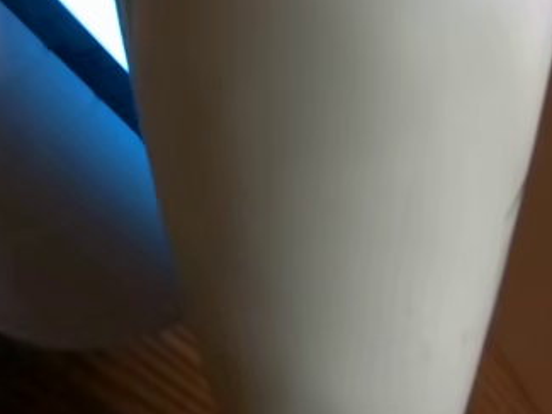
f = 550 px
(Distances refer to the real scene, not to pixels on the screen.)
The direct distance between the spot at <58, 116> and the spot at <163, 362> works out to 9 cm.
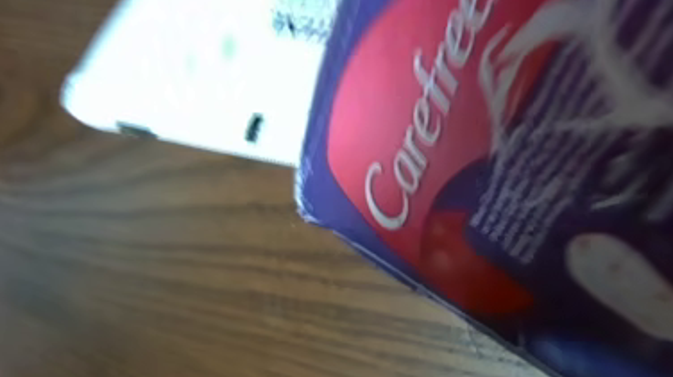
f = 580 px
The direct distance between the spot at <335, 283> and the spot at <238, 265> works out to 4 cm.
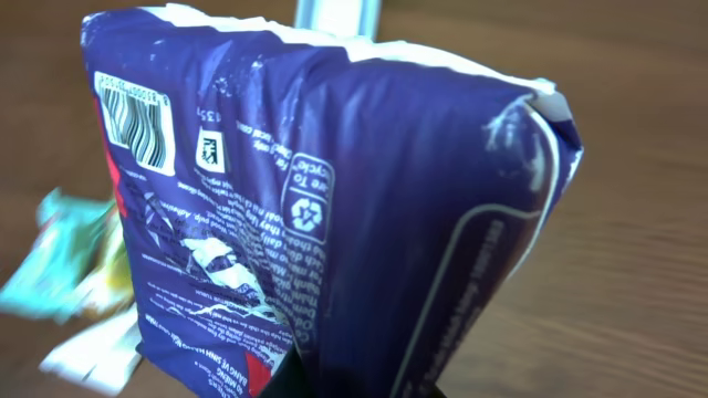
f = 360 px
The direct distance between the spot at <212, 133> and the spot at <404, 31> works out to 46 cm.
